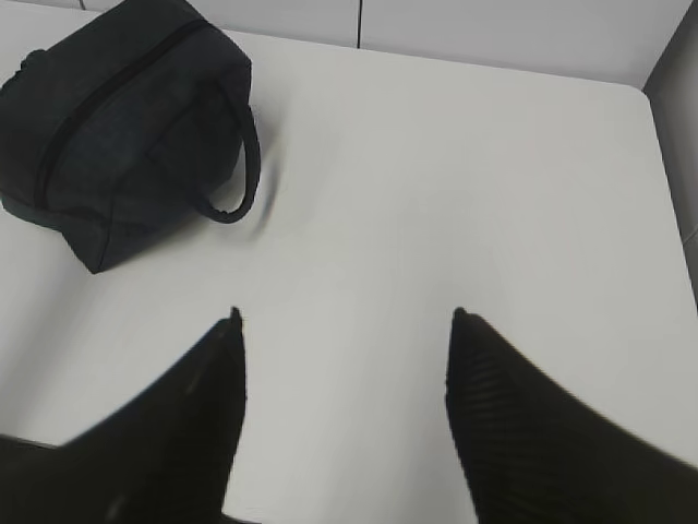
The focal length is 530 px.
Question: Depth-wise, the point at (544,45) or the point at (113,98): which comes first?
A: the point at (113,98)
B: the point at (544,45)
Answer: A

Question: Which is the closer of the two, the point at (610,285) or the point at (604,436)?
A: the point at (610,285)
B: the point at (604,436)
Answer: B

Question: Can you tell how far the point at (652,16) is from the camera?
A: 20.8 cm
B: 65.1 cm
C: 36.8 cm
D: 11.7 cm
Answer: B

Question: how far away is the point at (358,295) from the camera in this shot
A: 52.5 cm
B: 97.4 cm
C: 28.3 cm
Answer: A

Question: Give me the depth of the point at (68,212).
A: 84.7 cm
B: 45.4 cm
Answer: B

